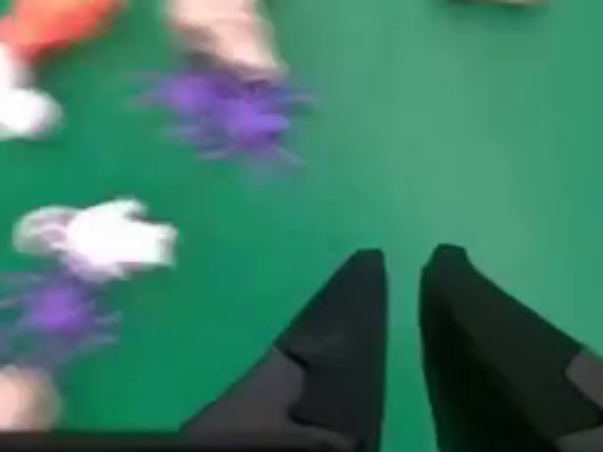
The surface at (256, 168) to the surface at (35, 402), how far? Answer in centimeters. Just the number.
8

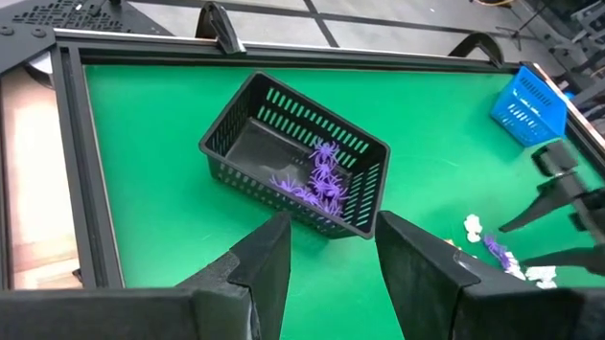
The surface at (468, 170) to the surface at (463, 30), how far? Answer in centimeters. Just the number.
352

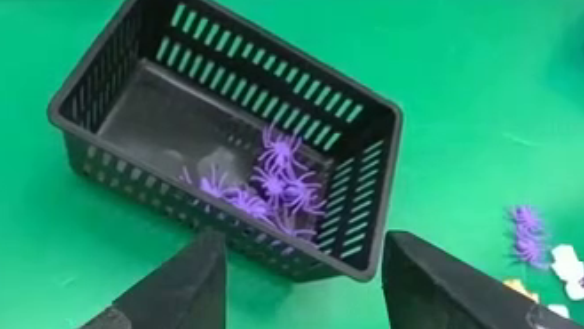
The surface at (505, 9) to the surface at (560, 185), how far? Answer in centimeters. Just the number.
20

